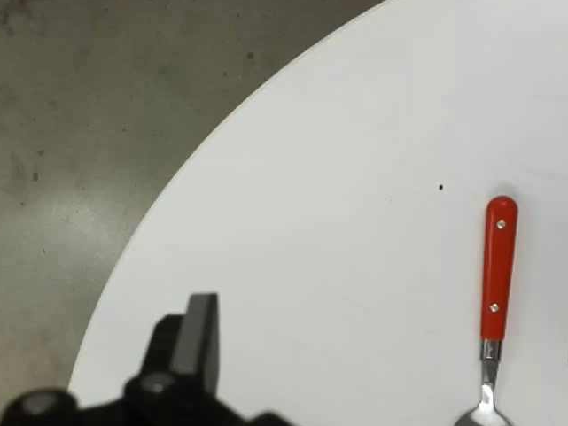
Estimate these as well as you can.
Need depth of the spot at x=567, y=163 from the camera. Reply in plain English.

38.8 centimetres, roughly.

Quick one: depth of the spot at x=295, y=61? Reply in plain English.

About 44.2 centimetres from the camera.

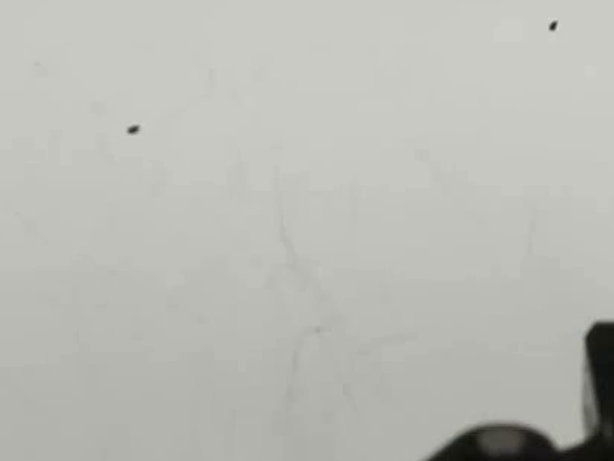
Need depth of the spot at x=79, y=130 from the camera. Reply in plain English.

30.1 centimetres, roughly.

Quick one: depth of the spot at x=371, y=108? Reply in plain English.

About 30.1 centimetres from the camera.

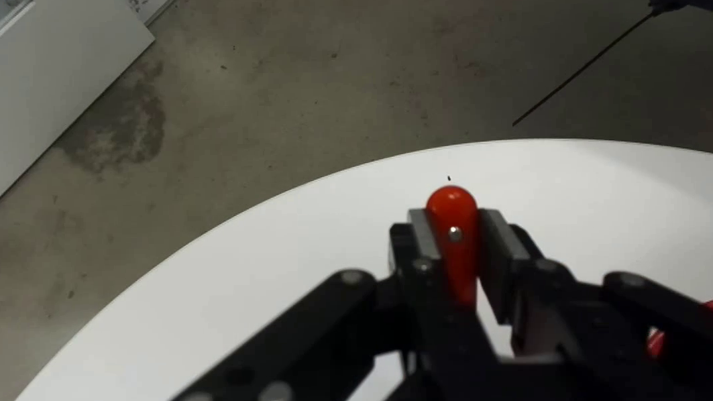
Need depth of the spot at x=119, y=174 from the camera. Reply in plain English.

138.7 centimetres, roughly.

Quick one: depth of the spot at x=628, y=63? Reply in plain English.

About 119.3 centimetres from the camera.

